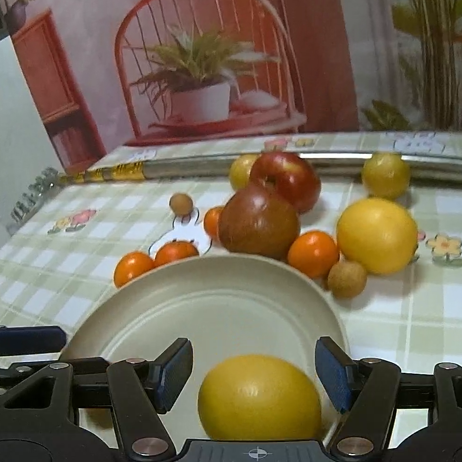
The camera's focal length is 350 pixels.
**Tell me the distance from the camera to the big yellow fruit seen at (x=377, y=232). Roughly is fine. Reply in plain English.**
Roughly 0.24 metres from the viewpoint.

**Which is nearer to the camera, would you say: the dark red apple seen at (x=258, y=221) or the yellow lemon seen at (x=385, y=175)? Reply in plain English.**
The dark red apple is the nearer one.

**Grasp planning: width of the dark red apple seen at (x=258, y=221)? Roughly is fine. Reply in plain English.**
Around 0.06 metres across.

